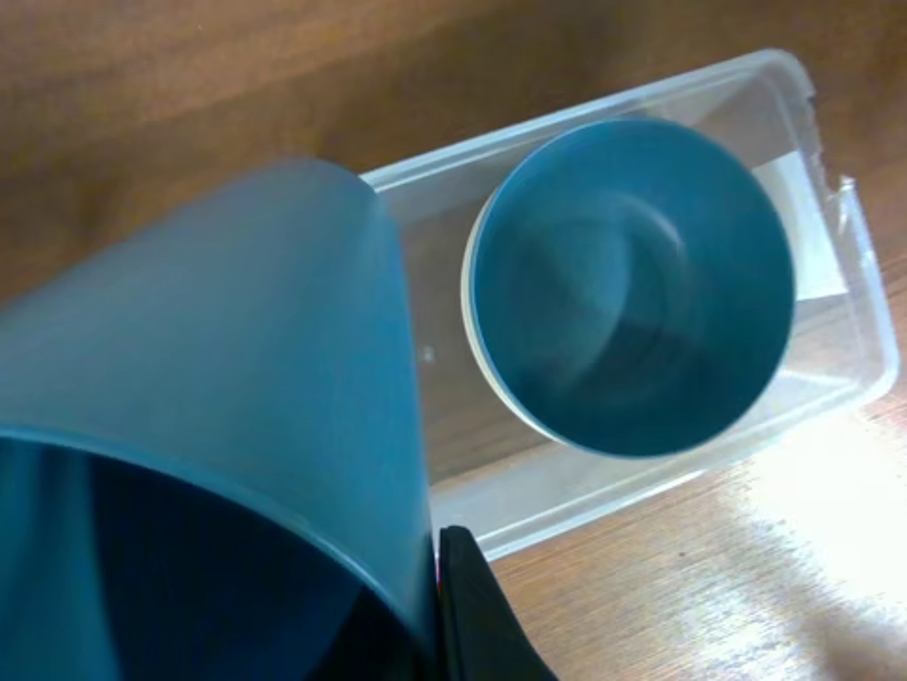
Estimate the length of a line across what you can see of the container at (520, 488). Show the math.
Physical span ≈ 18.6 cm
Edge pixels: (568, 110), (683, 481)
Span in the image = √((683 − 568)² + (481 − 110)²) = 388 px
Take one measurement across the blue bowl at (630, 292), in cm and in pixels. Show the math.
Physical span ≈ 16.6 cm
Edge pixels: (627, 120), (627, 454)
Span in the image = 454 − 120 = 334 px
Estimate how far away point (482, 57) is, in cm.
39.1
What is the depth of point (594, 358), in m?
0.37
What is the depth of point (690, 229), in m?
0.35
